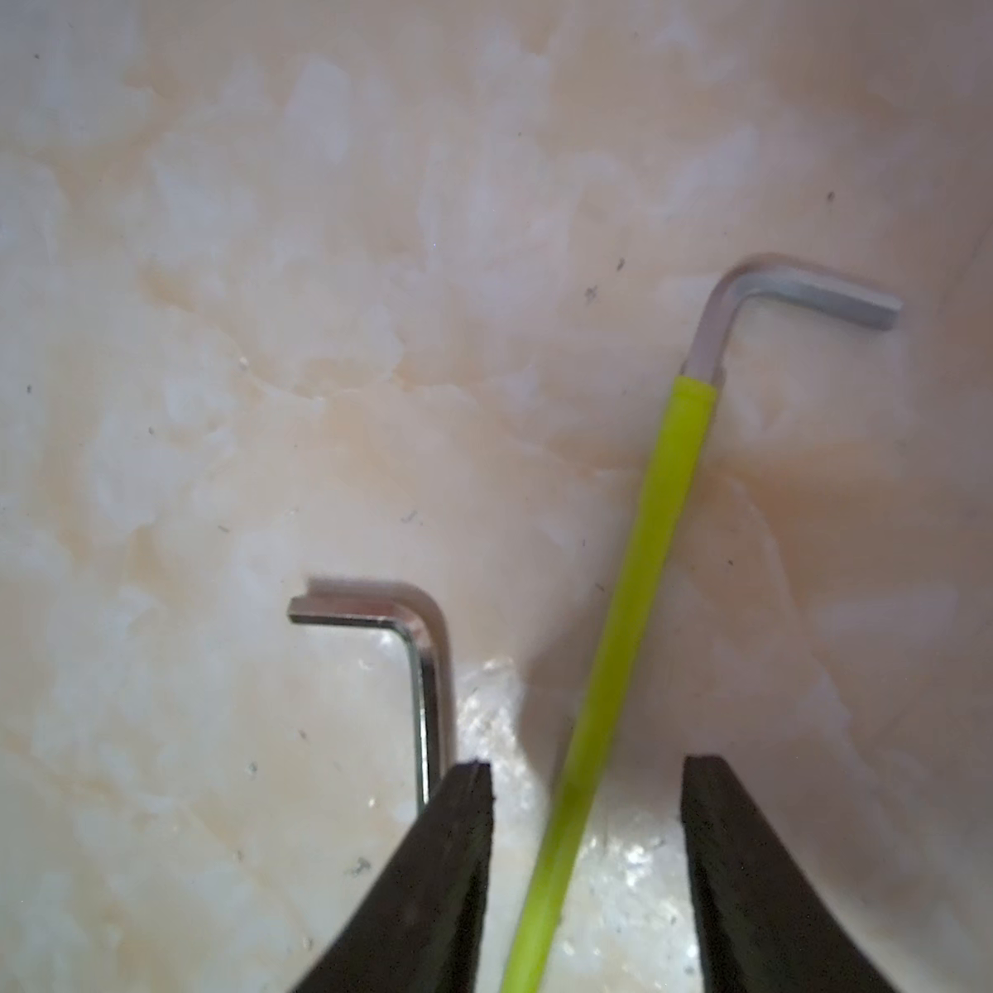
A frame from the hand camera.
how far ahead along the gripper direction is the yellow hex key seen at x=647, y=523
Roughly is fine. 1in
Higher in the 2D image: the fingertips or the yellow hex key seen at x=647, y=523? the yellow hex key seen at x=647, y=523
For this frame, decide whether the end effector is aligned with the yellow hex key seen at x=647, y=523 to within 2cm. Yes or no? no
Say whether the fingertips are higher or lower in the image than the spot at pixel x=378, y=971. higher
